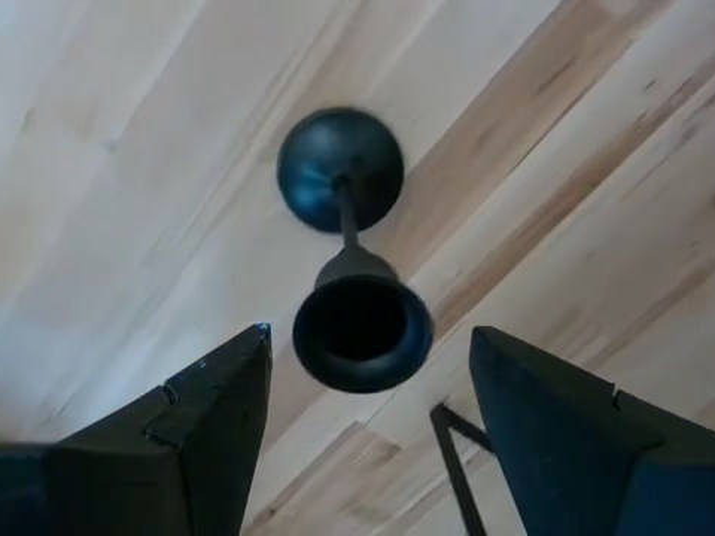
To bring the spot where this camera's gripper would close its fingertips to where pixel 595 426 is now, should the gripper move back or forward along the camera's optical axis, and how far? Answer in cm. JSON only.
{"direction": "back", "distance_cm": 4.4}

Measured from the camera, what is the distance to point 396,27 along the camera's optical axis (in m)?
0.242

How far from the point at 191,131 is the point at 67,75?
6.7 centimetres

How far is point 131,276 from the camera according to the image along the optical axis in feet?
0.929

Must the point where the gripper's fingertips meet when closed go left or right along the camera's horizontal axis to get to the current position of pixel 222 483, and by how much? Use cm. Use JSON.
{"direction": "left", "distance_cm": 2.4}

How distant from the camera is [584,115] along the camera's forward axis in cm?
26.6

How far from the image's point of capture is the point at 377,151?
25.4 cm

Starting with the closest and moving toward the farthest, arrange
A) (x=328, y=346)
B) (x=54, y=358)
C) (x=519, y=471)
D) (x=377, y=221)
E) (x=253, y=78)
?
1. (x=519, y=471)
2. (x=328, y=346)
3. (x=253, y=78)
4. (x=377, y=221)
5. (x=54, y=358)

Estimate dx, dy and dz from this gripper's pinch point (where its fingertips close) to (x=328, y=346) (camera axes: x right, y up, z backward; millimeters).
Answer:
(-10, 1, -8)

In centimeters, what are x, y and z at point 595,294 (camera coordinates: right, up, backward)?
(14.8, -1.6, -31.0)

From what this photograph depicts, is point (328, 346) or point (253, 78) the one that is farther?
point (253, 78)

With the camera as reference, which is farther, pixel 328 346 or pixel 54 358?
pixel 54 358

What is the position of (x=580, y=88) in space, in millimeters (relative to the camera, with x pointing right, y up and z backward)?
(117, 94, -260)

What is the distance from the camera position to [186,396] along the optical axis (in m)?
0.070

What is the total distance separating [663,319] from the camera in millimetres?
320

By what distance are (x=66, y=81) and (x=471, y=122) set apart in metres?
0.213

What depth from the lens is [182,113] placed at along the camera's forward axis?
25.0 centimetres

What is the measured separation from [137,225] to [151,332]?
7.2 centimetres

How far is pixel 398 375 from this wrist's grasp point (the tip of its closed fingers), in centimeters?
1.3

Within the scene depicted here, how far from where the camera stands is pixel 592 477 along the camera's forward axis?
67 mm

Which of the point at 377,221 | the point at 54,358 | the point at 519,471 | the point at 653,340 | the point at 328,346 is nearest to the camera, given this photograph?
the point at 519,471

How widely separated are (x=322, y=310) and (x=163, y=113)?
0.190 m

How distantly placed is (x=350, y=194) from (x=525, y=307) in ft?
0.462

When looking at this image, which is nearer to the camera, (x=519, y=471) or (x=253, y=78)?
(x=519, y=471)

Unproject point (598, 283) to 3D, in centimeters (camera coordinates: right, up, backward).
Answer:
(14.8, -1.0, -30.7)

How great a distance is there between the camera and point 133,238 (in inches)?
10.79

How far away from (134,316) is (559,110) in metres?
0.274
